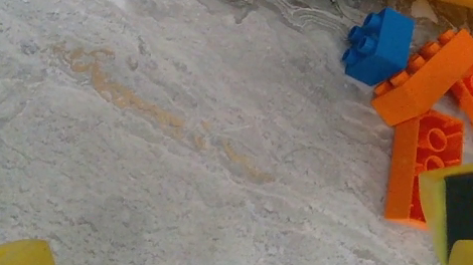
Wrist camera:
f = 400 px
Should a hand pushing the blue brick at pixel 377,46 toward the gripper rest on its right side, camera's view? yes
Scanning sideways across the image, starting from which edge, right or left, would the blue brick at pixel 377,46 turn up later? left
